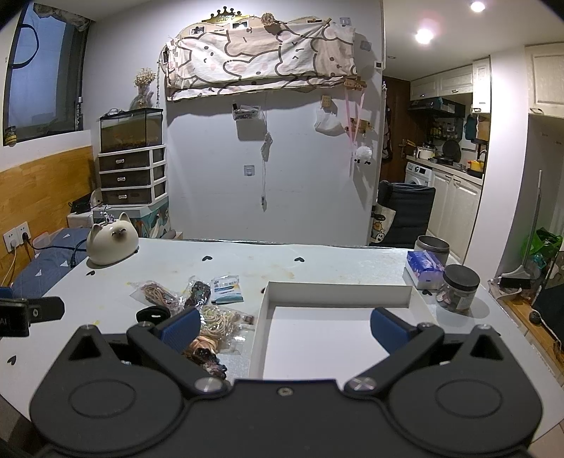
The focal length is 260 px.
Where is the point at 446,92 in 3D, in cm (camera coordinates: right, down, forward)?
(169.1, -162.0, 207.0)

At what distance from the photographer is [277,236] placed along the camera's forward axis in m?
1.479

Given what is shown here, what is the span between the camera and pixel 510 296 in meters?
1.314

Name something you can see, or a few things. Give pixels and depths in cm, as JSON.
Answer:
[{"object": "lidded jar", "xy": [458, 287], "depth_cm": 49.3}, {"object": "shallow tray", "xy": [331, 338], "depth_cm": 45.9}]

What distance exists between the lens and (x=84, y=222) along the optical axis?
3.593ft

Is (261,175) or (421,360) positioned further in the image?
(261,175)

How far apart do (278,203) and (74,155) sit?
1278mm

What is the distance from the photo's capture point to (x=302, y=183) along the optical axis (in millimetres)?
1363

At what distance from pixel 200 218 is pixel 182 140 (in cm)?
46.2

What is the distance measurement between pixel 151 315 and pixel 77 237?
0.858 meters

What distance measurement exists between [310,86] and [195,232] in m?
1.031

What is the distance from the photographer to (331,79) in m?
1.092

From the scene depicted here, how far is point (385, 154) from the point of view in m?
3.262

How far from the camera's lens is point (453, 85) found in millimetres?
1898

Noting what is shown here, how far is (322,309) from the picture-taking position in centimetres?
53.6

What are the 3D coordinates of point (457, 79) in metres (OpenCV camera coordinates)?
(1.679, -1.638, 1.809)

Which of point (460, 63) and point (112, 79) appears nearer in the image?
point (112, 79)

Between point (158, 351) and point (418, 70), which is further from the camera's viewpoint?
point (418, 70)
